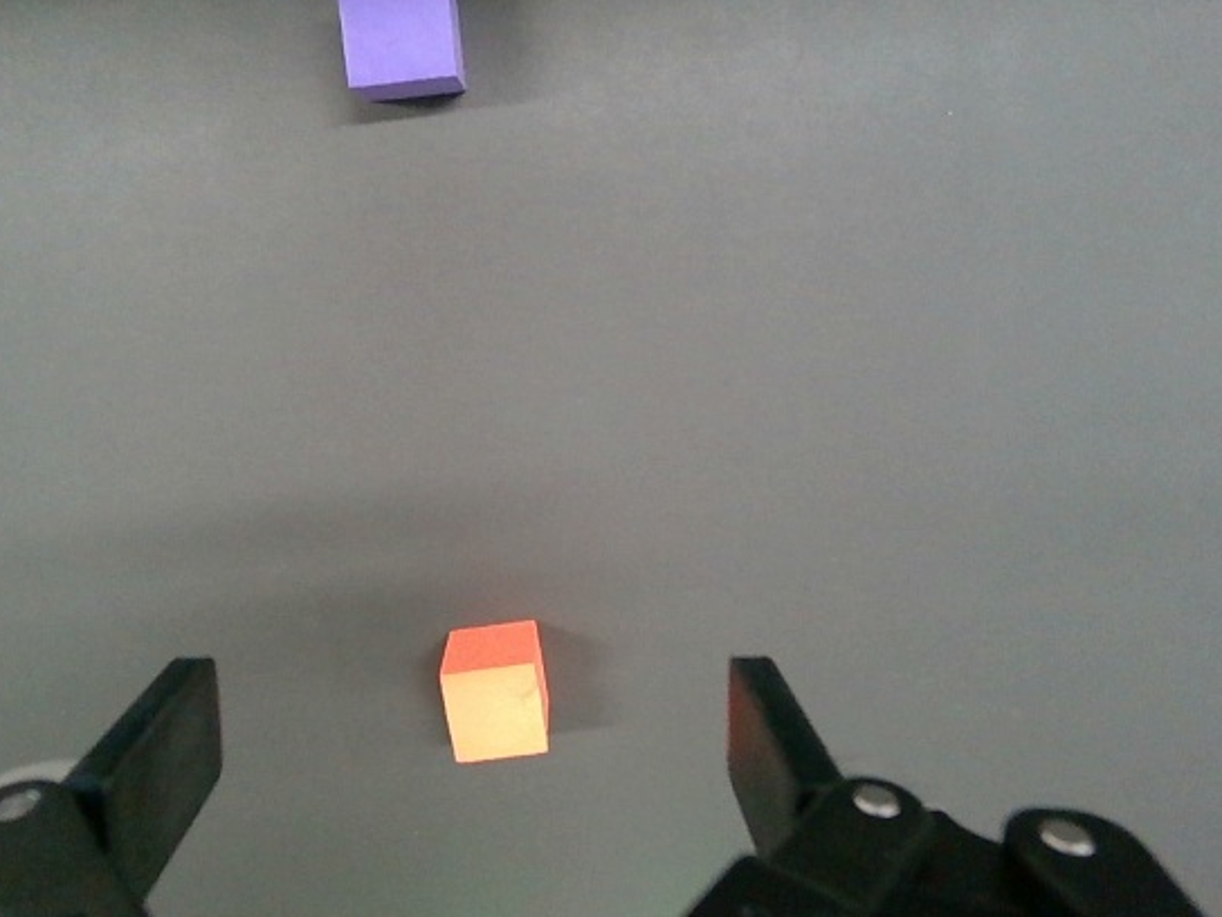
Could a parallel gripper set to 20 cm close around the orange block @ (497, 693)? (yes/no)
yes
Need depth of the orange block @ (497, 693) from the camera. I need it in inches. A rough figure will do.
21 in
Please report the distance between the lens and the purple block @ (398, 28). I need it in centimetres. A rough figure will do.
48 cm
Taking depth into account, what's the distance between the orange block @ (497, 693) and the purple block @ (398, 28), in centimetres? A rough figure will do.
40 cm
